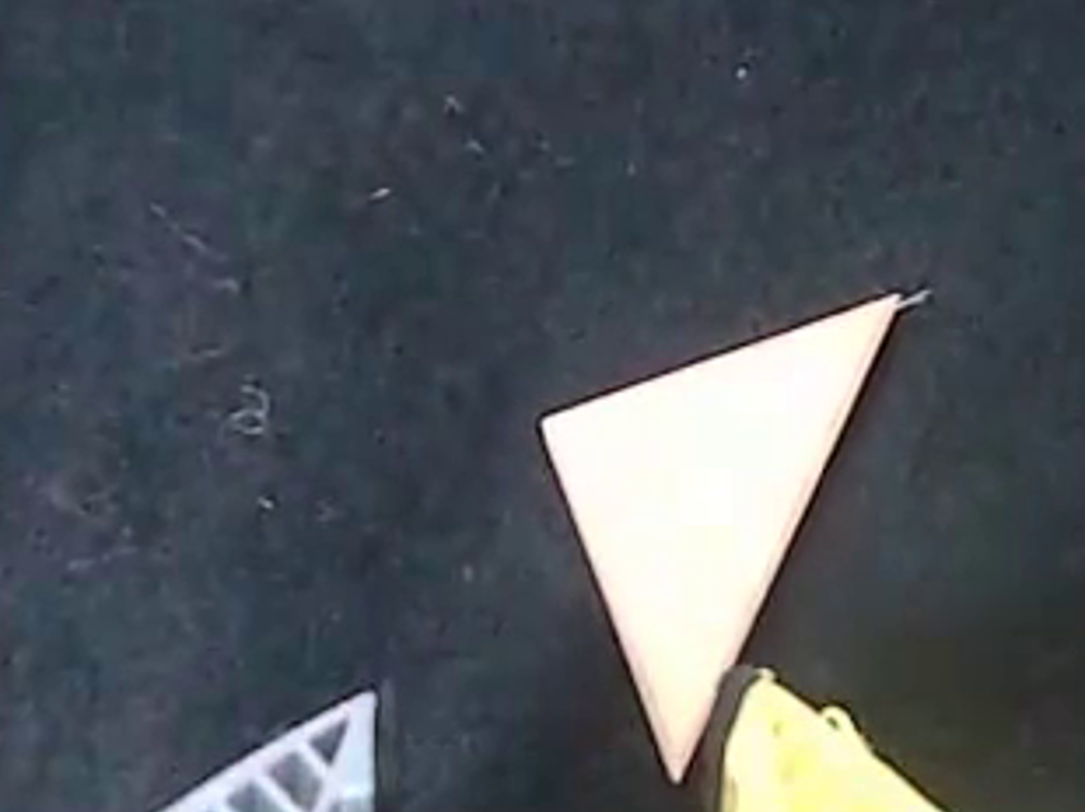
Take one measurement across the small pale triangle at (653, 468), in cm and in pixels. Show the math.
True size ≈ 2.6 cm
Edges: (546, 417), (792, 536)
Apparent size = √((792 - 546)² + (536 - 417)²) = 273 px
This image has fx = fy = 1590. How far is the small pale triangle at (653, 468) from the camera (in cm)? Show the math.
Distance from the camera = focal length · true size / apparent size = 1590 · 2.6 / 273 = 15.1 cm
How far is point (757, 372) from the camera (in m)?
0.154
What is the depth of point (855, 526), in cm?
15.4
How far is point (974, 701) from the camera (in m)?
0.153
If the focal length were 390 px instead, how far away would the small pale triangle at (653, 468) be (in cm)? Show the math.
Distance from the camera = focal length · true size / apparent size = 390 · 2.6 / 273 = 3.7 cm
